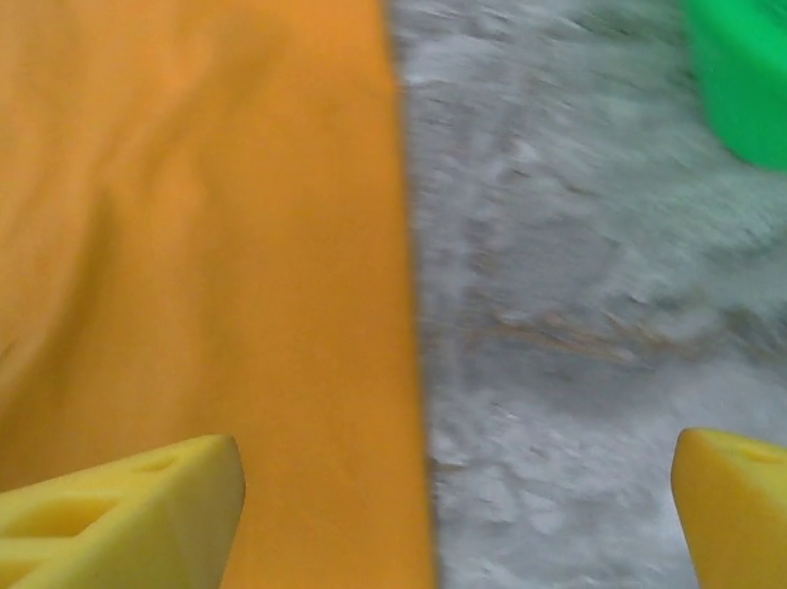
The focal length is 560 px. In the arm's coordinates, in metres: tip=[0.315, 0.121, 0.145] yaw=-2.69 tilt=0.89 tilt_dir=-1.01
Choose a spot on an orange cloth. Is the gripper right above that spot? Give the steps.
Orange cloth: at (202, 253)
Going straight down, the gripper lands at: (504, 487)
Error right in the image ≈ -0.134 m
Error up in the image ≈ 0.103 m
Image right, in the arm's axes = (cos(yaw), sin(yaw)) = (cos(-2.69), sin(-2.69)) = (-0.900, -0.436)
Image up, in the arm's axes = (-sin(yaw), cos(yaw)) = (0.436, -0.900)
Move = error right * image right + error up * image up = -0.134 * (-0.900, -0.436) + 0.103 * (0.436, -0.900) = (0.166, -0.034) m
New position = tip + move = (0.315, 0.121) + (0.166, -0.034) = (0.481, 0.087) m
Distance to move = sqrt(0.166^2 + (-0.034)^2) = 0.169 m
Lined up (within 0.02 m)? 0.169 >= 0.02, so no
